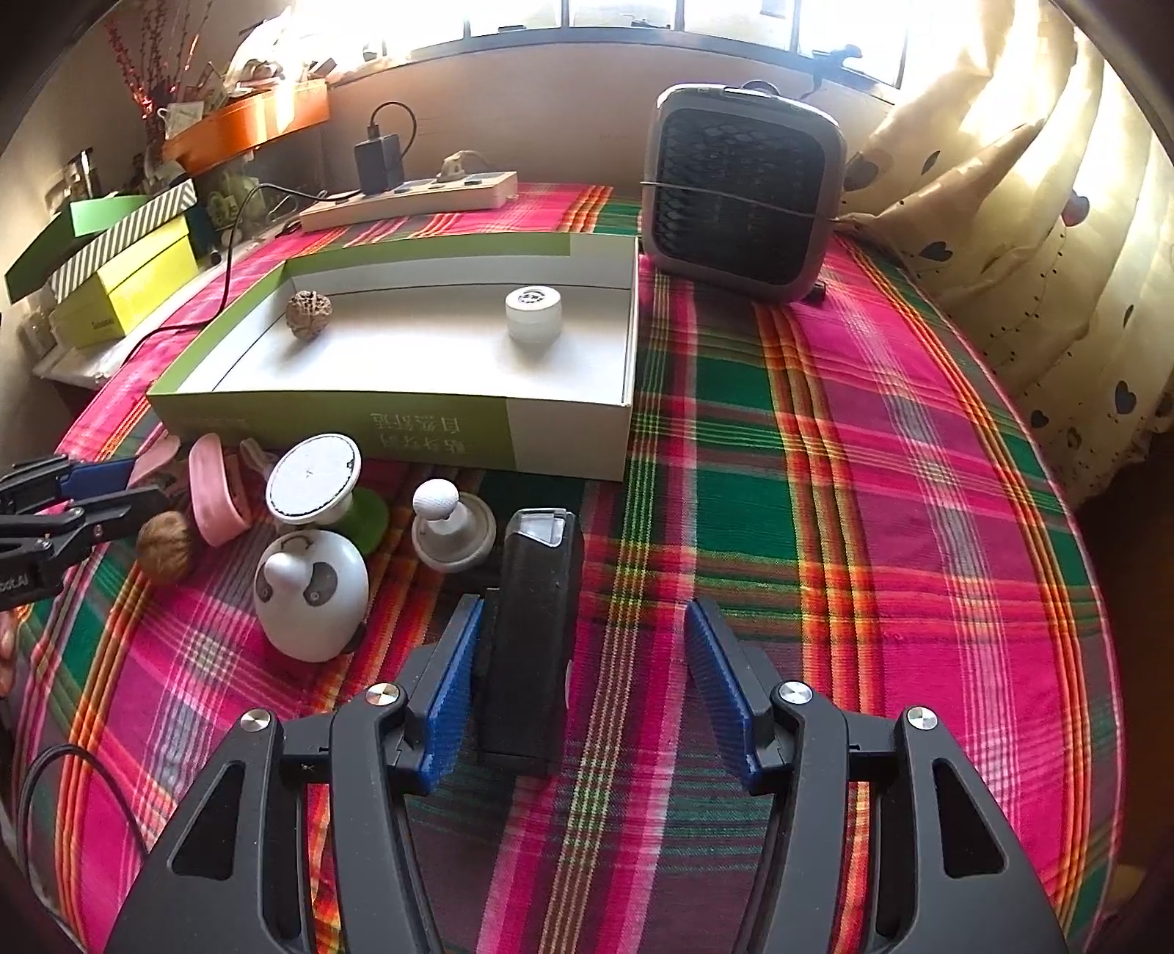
Is the dark walnut closer to the image's left edge than to its right edge?
yes
To retreat from the charger, should a gripper at the image's centre head right or left in the picture?
right
Does the charger fall inside the right half of the frame?
no
If the charger is ranked as more distant from the camera than the dark fan heater, is that ranking correct or wrong?
correct
Suppose someone stood far beyond both objects, looking straight back toward the camera. Which would be farther from them, the charger or the dark fan heater?
the dark fan heater
